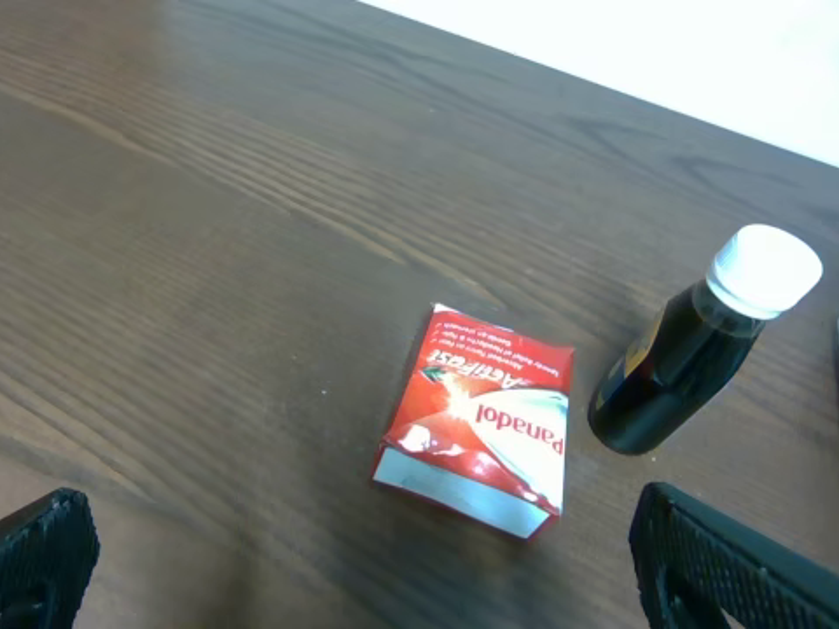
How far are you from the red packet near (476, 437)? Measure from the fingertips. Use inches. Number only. 5.4
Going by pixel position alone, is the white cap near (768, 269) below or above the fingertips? Above
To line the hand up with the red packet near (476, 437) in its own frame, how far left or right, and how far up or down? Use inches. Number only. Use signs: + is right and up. [2.0, -2.7]
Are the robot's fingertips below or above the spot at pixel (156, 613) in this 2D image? Above
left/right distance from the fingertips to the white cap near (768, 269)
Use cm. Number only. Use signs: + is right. 14.7
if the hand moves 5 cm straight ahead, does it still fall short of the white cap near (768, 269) Yes
